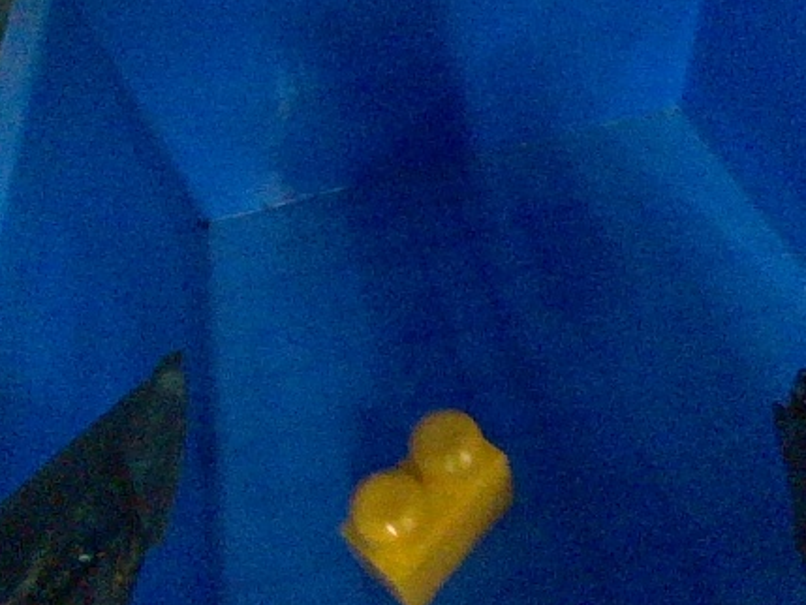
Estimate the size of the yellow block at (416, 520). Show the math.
Actual size ~ 6.2 cm
Edges: (370, 569), (491, 443)
Size in the image = sqrt((491 - 370)**2 + (569 - 443)**2) = 175 px
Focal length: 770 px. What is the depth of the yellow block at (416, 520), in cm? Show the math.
Distance from the camera = focal length * actual size / size in the image = 770 * 6.2 / 175 = 27.3 cm
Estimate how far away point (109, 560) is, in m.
0.08
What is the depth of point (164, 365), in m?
0.11
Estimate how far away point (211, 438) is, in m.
0.36
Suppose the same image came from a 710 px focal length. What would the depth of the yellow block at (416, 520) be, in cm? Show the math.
Distance from the camera = focal length * actual size / size in the image = 710 * 6.2 / 175 = 25.2 cm
